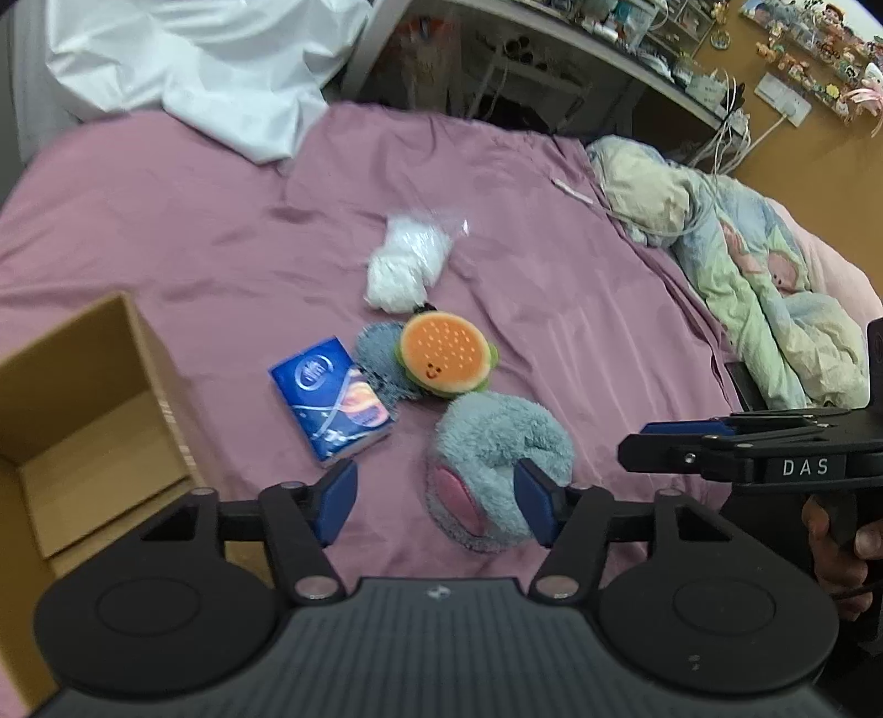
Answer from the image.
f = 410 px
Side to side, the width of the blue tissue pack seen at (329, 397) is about 2 inches.
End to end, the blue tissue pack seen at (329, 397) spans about 3 inches.
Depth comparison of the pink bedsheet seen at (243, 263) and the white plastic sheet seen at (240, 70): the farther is the white plastic sheet.
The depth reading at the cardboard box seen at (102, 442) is 8 inches.
